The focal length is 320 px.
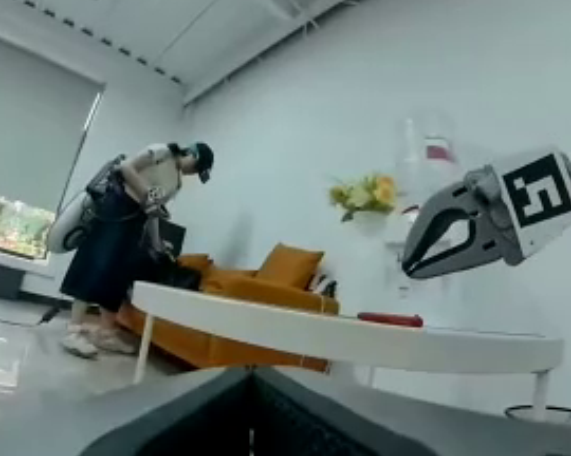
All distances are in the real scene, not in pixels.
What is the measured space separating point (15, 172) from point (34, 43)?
1.478 m

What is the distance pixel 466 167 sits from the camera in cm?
136.5

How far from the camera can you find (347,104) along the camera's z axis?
1.969 metres

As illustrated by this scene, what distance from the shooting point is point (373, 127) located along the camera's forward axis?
179.4 cm

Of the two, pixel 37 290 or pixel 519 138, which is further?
pixel 37 290

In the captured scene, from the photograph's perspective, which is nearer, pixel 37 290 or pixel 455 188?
pixel 455 188

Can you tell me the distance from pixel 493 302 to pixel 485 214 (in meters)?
1.087

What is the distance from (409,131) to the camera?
4.234 feet

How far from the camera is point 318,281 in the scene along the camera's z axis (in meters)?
1.713

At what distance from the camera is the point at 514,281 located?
111.8 cm

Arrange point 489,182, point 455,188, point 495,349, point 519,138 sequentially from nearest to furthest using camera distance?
point 495,349 < point 489,182 < point 455,188 < point 519,138

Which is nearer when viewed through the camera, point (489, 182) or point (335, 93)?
point (489, 182)

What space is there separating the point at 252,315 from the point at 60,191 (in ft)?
11.576

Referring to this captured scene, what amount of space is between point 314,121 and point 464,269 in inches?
77.93

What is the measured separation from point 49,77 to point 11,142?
0.871 meters

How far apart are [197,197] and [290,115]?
1247 mm

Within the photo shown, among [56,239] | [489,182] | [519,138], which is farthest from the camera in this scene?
[56,239]

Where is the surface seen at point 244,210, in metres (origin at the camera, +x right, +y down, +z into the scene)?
(-0.313, -0.136, 2.434)

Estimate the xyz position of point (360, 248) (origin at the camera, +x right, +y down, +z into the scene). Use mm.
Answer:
(389, 105, 1658)

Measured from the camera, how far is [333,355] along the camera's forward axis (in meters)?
0.201

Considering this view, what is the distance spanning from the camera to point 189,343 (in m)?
1.282

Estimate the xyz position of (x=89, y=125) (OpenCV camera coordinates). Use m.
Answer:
(-2.137, -1.122, 3.030)

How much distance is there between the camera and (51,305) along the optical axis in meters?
2.611
